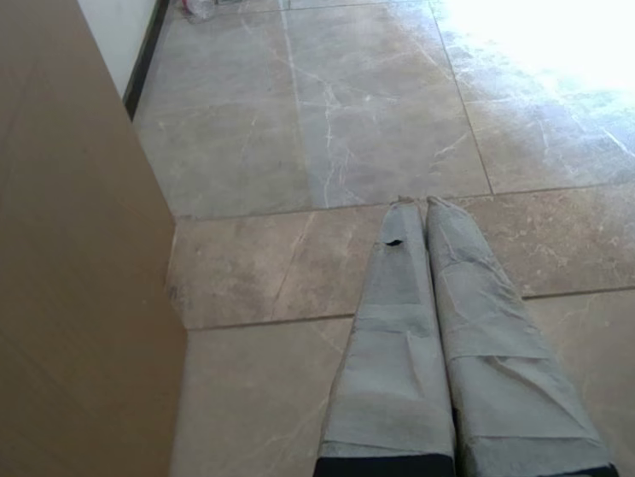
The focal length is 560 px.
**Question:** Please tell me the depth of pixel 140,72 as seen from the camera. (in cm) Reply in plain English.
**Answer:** Pixel 140,72 has a depth from the camera of 143.0 centimeters.

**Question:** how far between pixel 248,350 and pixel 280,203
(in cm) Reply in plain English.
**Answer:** Pixel 280,203 lies at a distance from pixel 248,350 of about 32.4 centimeters.

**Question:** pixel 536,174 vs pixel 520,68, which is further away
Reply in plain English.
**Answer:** Between pixel 536,174 and pixel 520,68, the object deeper in the scene is pixel 520,68.

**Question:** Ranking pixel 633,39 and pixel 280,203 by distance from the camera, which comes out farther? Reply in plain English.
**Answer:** Comparing pixel 633,39 with pixel 280,203, the object at greater depth is pixel 633,39.

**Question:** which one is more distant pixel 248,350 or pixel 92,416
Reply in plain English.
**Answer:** Comparing how far pixel 248,350 and pixel 92,416 are from the camera, the farther is pixel 248,350.

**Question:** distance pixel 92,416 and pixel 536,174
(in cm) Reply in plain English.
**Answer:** The real-world distance between pixel 92,416 and pixel 536,174 is approximately 88.6 centimeters.

